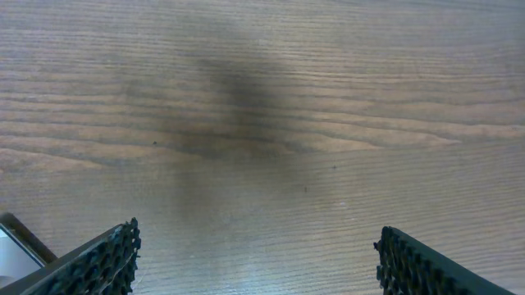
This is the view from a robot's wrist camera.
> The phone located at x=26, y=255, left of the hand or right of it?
Left, no doubt.
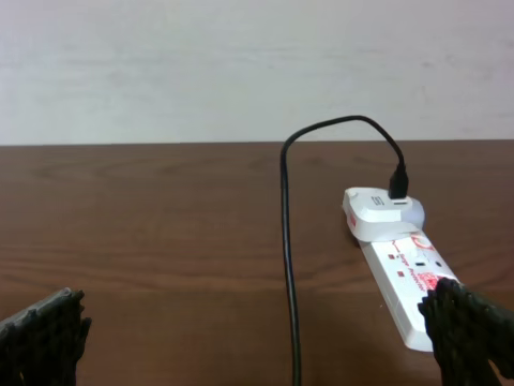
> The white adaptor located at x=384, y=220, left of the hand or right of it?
Right, no doubt.
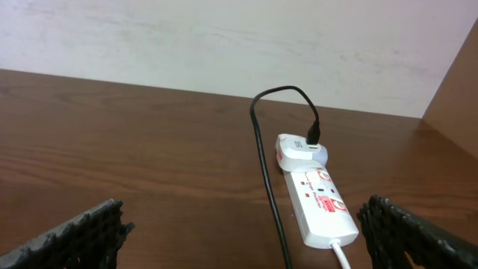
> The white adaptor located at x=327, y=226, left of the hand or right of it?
Right, no doubt.
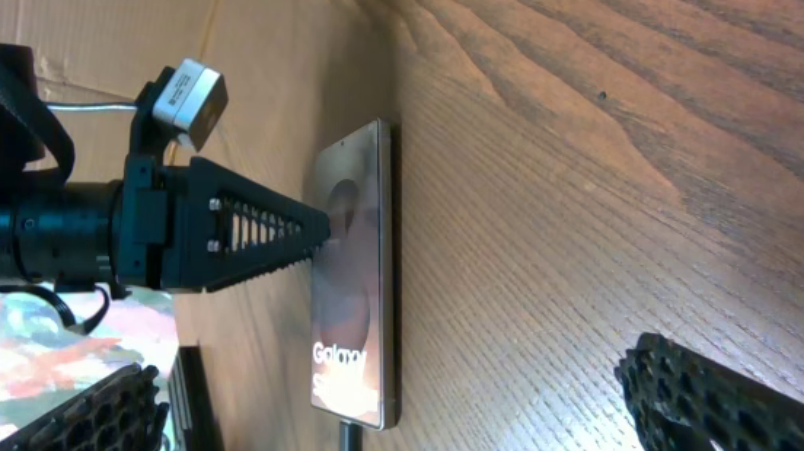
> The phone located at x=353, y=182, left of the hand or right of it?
Left, no doubt.
